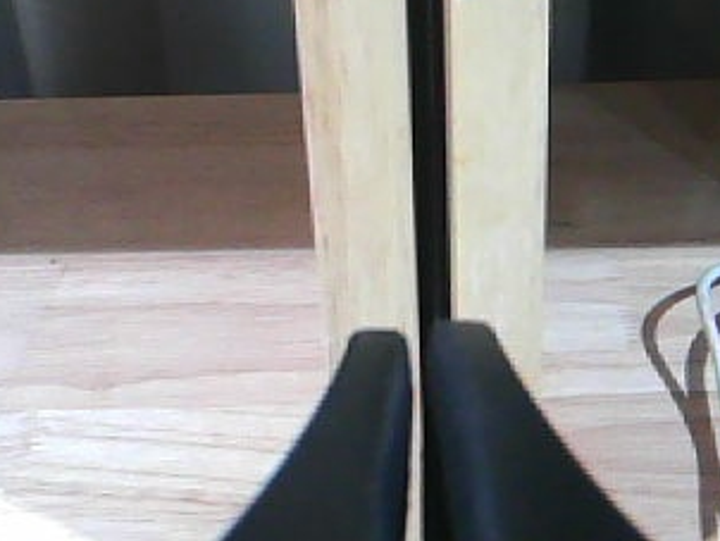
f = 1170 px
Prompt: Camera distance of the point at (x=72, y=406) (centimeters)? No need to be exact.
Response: 37

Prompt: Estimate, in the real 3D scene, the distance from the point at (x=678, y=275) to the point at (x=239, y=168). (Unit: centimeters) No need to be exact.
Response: 18

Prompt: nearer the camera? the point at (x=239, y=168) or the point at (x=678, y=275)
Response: point at (x=678, y=275)

